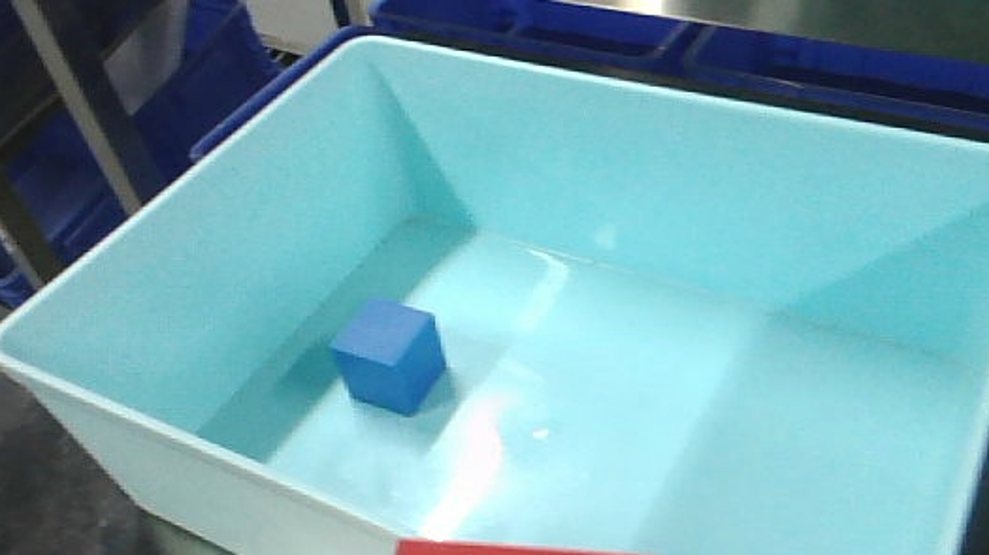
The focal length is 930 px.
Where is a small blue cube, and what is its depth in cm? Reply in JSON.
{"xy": [387, 350], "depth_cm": 40.2}
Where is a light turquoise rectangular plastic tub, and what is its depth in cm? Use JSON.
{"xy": [729, 318], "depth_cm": 43.4}
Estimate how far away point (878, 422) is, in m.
0.38
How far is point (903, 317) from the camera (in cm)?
40.5
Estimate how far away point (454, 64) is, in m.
0.44
